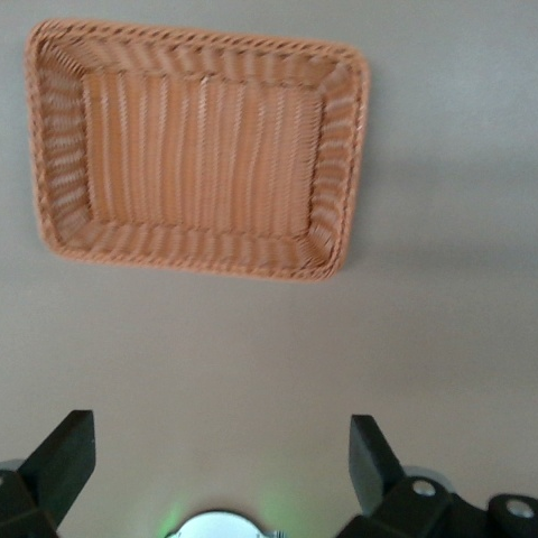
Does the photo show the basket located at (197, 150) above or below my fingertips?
Above.
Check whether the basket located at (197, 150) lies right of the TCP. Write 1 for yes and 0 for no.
0
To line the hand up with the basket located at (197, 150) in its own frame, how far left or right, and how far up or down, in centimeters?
Left by 5.1 centimeters and up by 17.5 centimeters.
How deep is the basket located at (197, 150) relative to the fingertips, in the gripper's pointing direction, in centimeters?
35.8 centimeters.
